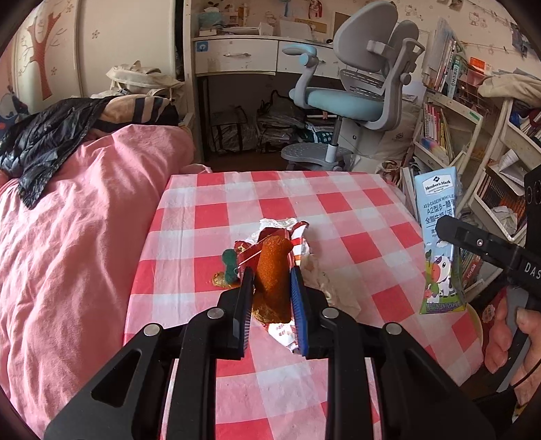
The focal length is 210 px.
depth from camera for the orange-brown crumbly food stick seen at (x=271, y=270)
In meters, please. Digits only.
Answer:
0.112
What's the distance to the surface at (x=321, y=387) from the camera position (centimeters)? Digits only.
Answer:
16.8
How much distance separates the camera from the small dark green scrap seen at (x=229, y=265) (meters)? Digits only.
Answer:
0.242
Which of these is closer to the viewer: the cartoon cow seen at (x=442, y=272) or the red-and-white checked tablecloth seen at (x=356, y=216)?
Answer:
cartoon cow
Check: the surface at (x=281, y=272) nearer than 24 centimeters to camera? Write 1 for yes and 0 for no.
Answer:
1
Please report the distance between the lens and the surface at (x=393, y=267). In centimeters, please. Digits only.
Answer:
28.8
